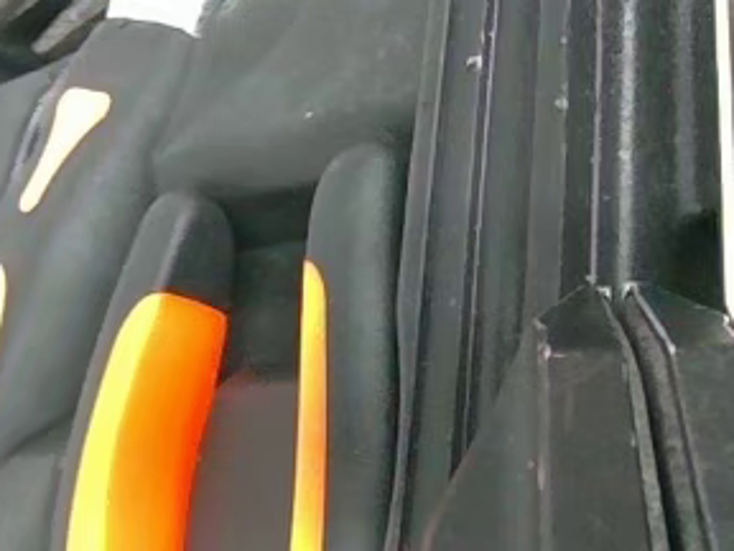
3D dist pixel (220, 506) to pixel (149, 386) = 0.7 in.
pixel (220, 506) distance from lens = 4.6 in.
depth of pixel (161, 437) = 4.7 in.
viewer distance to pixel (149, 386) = 4.8 in.
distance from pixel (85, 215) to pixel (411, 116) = 2.2 in.
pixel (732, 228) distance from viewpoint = 3.6 in.
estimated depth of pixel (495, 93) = 4.1 in.
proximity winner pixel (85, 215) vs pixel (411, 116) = Pixel (411, 116).
